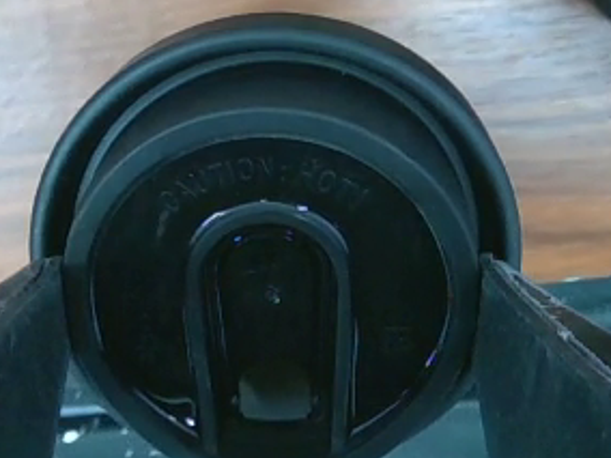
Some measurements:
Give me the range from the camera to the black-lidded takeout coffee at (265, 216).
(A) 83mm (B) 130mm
B
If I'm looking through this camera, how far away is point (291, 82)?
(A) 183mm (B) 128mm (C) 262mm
B
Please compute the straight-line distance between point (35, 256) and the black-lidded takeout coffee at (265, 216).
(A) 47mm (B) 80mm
A
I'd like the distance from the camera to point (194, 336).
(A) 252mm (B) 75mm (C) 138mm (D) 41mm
C
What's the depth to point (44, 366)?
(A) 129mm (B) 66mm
A
